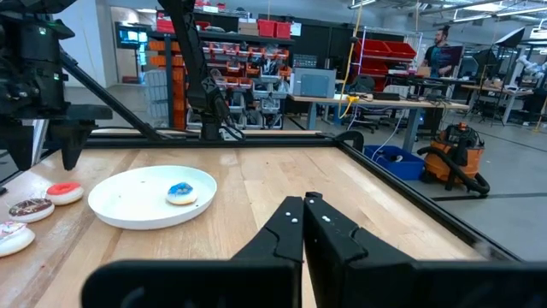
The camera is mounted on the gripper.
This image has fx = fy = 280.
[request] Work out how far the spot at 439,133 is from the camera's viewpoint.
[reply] The spot at 439,133 lies at roughly 248 cm from the camera.
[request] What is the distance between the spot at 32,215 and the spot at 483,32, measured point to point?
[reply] The spot at 32,215 and the spot at 483,32 are 604 cm apart.
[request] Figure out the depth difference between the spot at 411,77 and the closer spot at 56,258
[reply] The extra depth of the spot at 411,77 over the spot at 56,258 is 284 cm.
